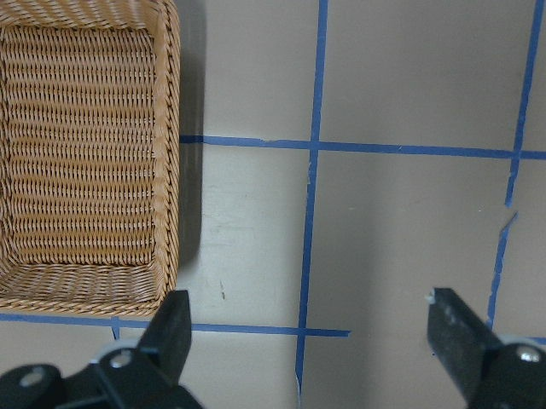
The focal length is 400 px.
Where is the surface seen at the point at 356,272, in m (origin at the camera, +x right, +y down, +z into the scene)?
(0.095, 0.086, 0.498)

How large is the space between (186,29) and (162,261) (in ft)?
0.859

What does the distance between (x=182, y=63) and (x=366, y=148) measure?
9.18 inches

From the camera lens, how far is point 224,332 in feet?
1.685

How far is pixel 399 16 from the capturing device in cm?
44.3

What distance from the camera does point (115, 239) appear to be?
0.483m

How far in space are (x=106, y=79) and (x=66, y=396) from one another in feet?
1.395

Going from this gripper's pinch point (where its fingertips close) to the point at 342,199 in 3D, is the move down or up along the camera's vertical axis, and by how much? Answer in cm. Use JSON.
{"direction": "up", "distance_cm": 4.3}

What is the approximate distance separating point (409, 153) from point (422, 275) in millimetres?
154

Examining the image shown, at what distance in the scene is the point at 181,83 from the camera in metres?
0.456

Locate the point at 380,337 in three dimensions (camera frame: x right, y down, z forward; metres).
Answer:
(0.130, 0.174, 0.514)

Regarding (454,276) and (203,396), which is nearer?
(454,276)

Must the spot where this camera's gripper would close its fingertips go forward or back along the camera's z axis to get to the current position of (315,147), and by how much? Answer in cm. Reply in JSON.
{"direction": "forward", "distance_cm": 31.0}

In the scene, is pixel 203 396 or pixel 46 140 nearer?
pixel 46 140

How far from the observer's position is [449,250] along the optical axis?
1.615ft

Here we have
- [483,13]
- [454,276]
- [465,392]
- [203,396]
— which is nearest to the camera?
[465,392]

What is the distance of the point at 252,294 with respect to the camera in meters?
0.504

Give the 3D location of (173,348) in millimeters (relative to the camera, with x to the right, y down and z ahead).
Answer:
(-33, 44, 122)

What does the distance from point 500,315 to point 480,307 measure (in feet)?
0.095

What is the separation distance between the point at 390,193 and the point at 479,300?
0.182m

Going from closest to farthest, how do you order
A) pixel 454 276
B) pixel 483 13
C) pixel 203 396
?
pixel 483 13 → pixel 454 276 → pixel 203 396

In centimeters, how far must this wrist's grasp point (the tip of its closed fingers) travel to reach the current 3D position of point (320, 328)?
37.6

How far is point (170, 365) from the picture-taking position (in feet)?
0.389

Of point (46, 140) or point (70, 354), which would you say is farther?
point (70, 354)

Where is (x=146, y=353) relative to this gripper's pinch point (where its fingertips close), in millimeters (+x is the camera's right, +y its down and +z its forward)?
(-48, 2, -51)

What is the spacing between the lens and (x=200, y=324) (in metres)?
0.511

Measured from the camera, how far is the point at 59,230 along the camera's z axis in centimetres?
48.1
